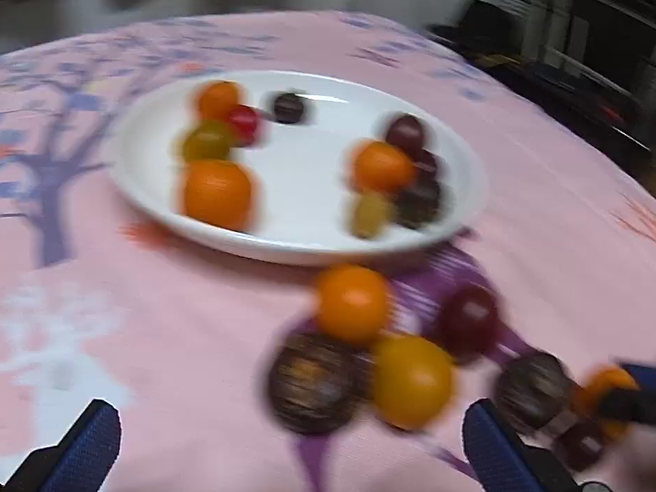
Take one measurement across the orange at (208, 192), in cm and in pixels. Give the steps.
Real span ≈ 3.7 cm
Endpoints: (183, 189), (252, 198)
Apparent span = √((252 - 183)² + (198 - 189)²) = 70 px
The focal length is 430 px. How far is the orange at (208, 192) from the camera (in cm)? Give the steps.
Distance = focal length · real span / apparent span = 430 · 3.7 / 70 = 22.7 cm
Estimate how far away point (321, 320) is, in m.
0.192
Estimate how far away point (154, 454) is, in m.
0.157
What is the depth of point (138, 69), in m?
0.416
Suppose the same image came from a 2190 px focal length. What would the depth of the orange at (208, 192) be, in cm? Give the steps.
Distance = focal length · real span / apparent span = 2190 · 3.7 / 70 = 115.8 cm
